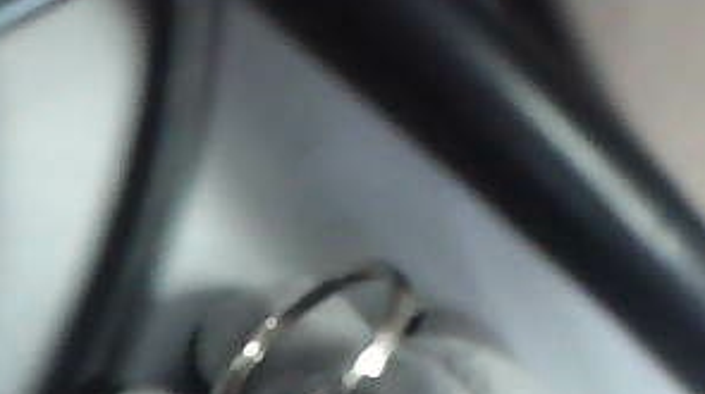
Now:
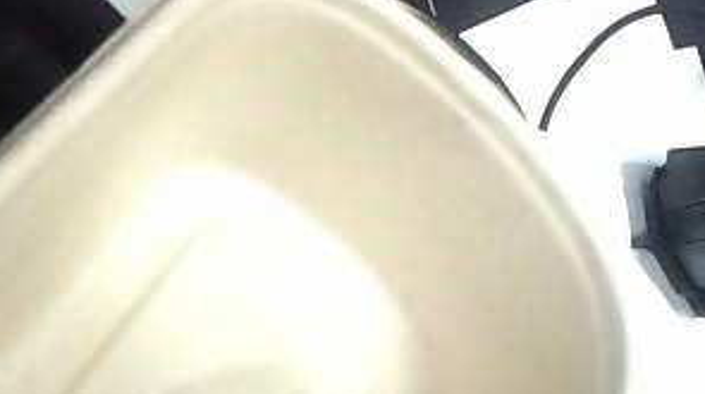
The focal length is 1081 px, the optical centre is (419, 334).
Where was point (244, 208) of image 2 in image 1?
out of view
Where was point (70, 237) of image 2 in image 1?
out of view
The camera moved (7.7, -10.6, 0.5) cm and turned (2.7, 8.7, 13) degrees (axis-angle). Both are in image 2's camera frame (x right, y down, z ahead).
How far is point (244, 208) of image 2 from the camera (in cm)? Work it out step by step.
Same point in image 1: out of view, so can't triangulate
Depth by eye ~ 22.3 cm
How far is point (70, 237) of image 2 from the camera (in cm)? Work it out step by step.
Same point in image 1: out of view, so can't triangulate
Depth by eye ~ 18.5 cm
